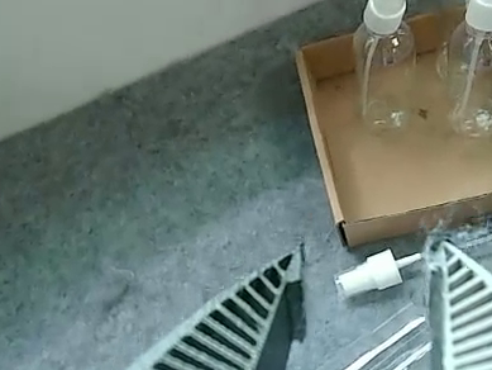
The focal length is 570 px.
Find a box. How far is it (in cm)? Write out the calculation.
Position in the image: (450, 197)
Endpoints: (410, 19), (461, 221)
Size in pixels = sqrt((461 - 410)^2 + (221 - 19)^2) = 208 px
Physical size ≈ 15.7 cm
Distance from the camera = focal length * physical size / size in pixels = 570 * 15.7 / 208 = 43.0 cm
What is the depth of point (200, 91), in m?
0.475
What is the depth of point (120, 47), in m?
0.463
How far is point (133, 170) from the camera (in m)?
0.449
